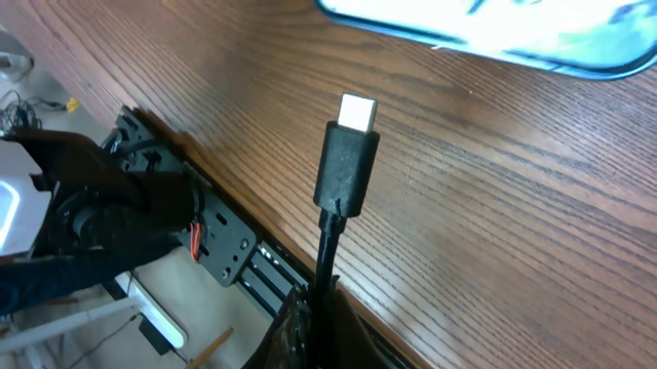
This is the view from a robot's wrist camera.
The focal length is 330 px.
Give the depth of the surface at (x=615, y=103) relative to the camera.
Estimated at 0.218 meters.
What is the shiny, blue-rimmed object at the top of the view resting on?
It is resting on the brown wooden tabletop.
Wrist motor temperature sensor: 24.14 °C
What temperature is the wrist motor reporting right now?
24.14 °C
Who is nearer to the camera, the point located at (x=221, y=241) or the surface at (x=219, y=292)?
Looks like the point located at (x=221, y=241).
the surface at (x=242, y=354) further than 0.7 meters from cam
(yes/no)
Yes
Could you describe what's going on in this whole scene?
A black cable with a silver-tipped connector rises from dark gripper fingers at the bottom, in front of a brown wood-grain table. Part of a shiny, blue-rimmed object shows at the top, while black mechanical hardware with some red wires sits along the table's edge. Beyond the edge is a pale floor area with cables and other odds and ends.
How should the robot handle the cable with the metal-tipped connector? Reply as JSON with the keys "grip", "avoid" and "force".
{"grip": "hold the black plastic housing behind the metal tip", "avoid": "pressing on the metal tip or bending the cable sharply", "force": "gentle"}
